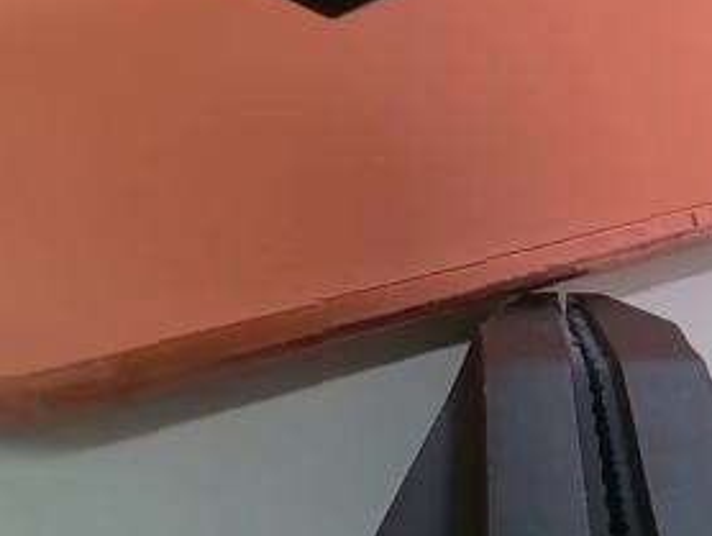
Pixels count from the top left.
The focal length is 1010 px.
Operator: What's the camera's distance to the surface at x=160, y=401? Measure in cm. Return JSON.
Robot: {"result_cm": 9.0}
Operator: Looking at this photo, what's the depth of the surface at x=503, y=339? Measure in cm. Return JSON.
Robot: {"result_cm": 8.1}
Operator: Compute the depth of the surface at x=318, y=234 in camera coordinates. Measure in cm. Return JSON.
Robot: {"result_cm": 8.7}
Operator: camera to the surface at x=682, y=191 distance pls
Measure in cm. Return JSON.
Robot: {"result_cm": 10.0}
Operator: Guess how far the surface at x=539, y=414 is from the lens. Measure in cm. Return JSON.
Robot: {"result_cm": 7.1}
